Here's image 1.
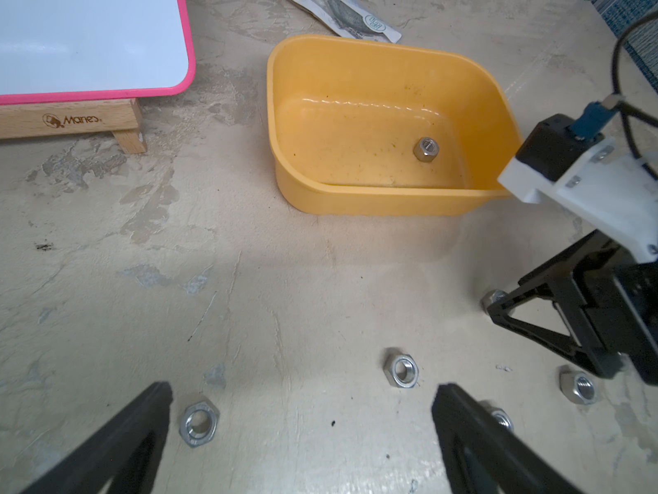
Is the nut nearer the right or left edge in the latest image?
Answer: right
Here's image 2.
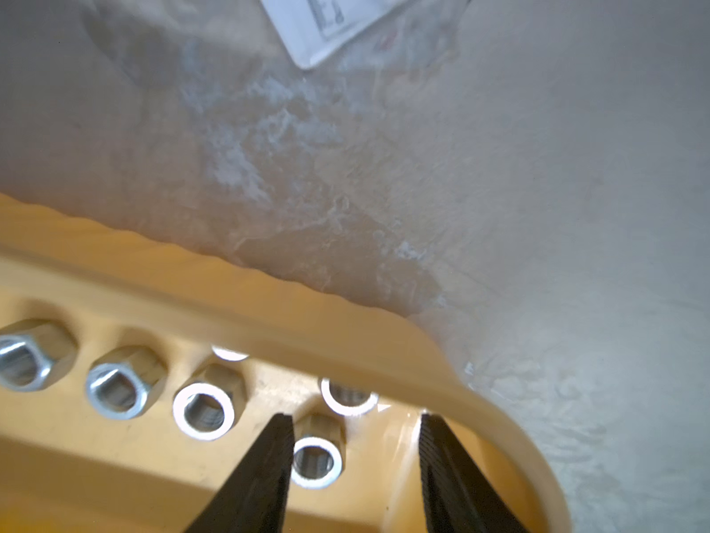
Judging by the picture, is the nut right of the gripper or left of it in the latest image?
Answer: left
